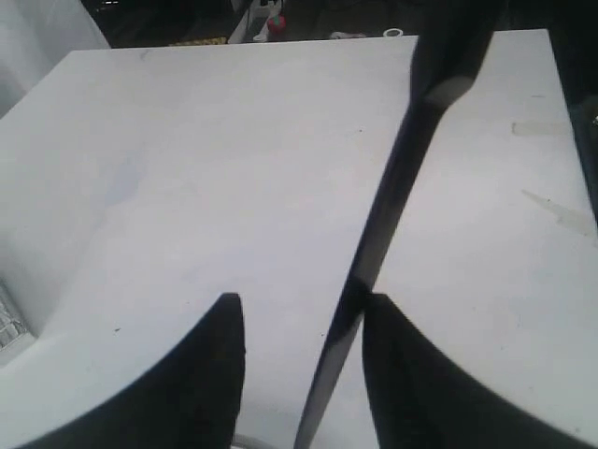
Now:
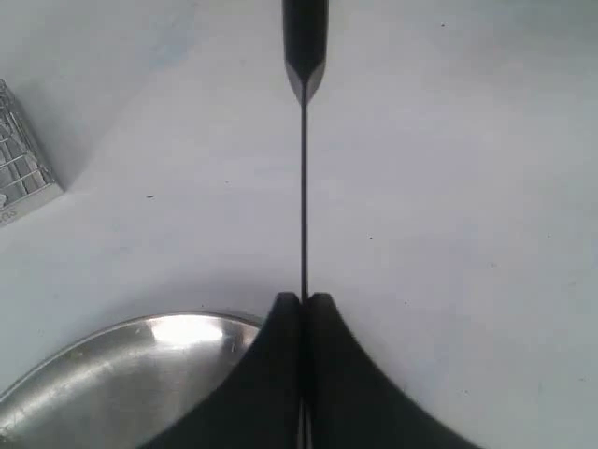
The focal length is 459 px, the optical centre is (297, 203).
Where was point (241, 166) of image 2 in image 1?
[199, 287]
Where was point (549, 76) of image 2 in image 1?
[453, 162]
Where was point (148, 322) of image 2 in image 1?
out of view
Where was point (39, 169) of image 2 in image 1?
[12, 322]
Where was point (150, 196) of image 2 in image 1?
[117, 330]
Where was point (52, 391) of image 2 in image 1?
out of view
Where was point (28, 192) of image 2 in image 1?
[2, 346]
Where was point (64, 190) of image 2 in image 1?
[36, 338]
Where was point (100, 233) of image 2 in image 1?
[73, 375]
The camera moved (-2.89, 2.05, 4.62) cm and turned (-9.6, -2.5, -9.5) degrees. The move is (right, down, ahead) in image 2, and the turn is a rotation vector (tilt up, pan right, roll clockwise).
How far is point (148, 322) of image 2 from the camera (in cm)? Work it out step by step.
Same point in image 1: out of view, so can't triangulate
Depth by eye ≈ 28.3 cm
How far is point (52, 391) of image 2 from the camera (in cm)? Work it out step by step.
Same point in image 1: out of view, so can't triangulate
Depth by eye ≈ 27.3 cm
